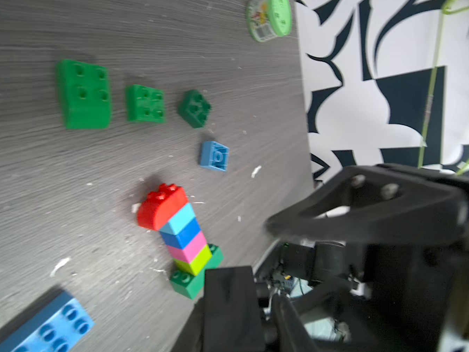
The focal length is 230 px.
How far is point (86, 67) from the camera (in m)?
0.187
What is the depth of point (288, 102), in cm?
55.1
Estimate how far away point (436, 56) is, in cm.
51.0
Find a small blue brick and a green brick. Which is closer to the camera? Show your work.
Small blue brick: pixel (213, 152), depth ≈ 31.5 cm
Green brick: pixel (83, 80), depth ≈ 18.6 cm
Depths: 18.6 < 31.5
Answer: green brick
